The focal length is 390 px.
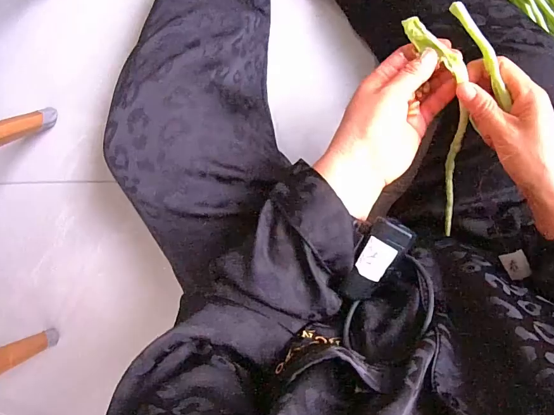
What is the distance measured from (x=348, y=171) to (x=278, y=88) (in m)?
0.256

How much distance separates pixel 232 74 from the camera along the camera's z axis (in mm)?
421

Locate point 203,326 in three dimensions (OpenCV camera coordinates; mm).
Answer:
(-53, 81, 259)

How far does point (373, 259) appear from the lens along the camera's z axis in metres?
0.285

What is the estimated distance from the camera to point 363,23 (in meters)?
0.444

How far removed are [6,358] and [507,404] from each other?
0.710 m

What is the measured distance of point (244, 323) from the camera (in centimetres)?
26.9

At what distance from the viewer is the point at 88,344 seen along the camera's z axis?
0.635 meters

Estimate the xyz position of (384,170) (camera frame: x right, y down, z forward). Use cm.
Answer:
(8.4, -3.0, 29.7)

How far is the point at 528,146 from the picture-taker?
237mm

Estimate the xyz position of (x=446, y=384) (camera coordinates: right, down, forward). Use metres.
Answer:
(0.103, 0.109, 0.206)

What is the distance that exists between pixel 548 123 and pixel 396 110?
12.0 centimetres

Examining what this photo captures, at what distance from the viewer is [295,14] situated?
1.559 ft

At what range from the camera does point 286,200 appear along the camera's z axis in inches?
11.49

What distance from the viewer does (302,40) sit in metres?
0.478
